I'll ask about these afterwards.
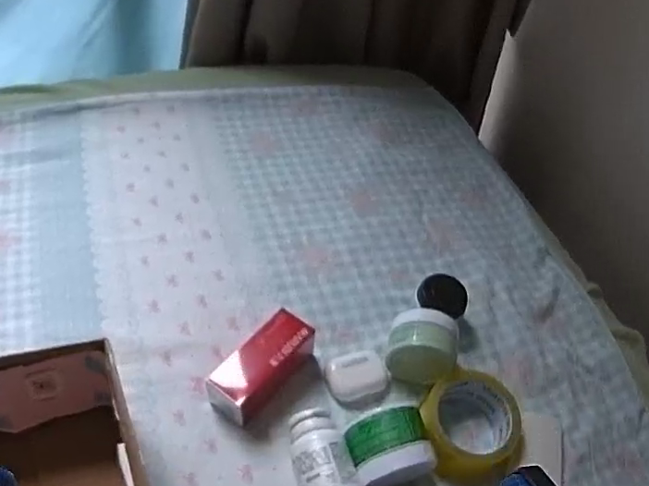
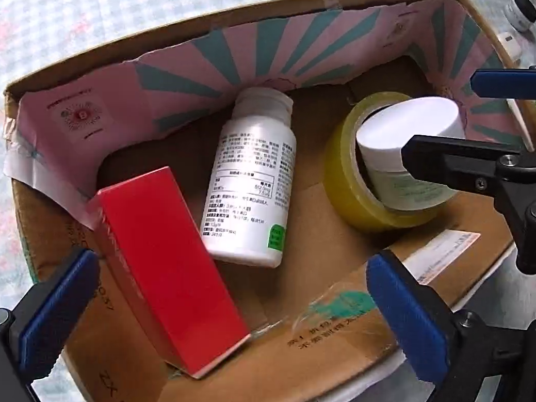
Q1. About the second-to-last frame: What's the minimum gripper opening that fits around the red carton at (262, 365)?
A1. 56 mm

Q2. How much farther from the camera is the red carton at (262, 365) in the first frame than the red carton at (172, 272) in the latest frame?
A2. 379 mm

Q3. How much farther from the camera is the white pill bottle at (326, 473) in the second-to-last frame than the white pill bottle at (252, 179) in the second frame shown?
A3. 302 mm

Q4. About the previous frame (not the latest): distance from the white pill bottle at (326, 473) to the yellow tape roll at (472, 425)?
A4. 183 mm

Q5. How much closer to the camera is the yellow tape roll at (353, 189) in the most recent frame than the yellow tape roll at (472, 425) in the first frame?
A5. 370 mm

